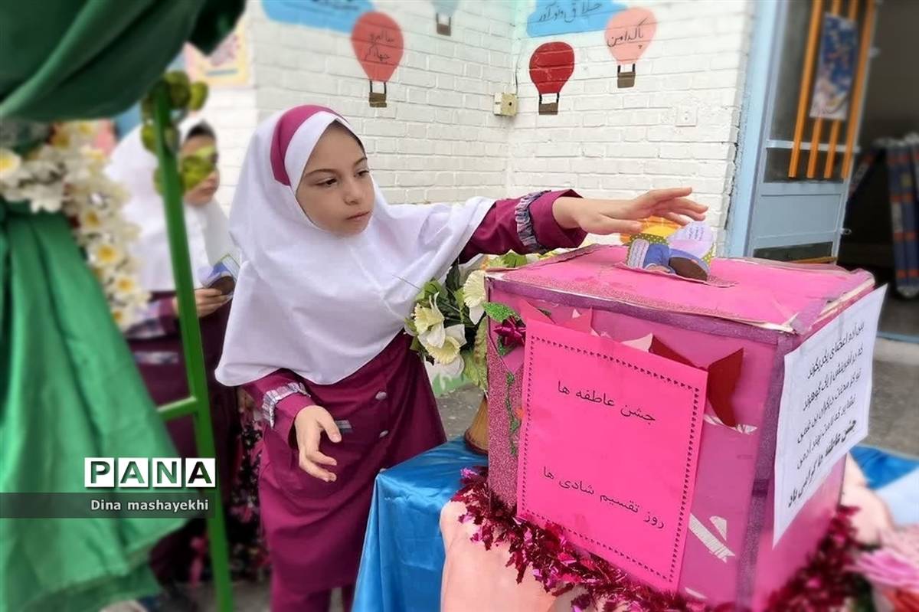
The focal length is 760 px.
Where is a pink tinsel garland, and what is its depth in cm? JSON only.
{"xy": [619, 584], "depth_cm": 99.5}
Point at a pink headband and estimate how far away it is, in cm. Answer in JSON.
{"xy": [288, 134], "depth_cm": 123.7}
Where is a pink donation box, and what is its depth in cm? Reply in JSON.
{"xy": [658, 414], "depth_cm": 90.8}
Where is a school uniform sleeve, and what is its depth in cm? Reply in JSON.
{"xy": [523, 227], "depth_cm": 132.1}
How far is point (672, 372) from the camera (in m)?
0.886
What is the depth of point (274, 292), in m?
1.300
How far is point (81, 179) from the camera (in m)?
0.836
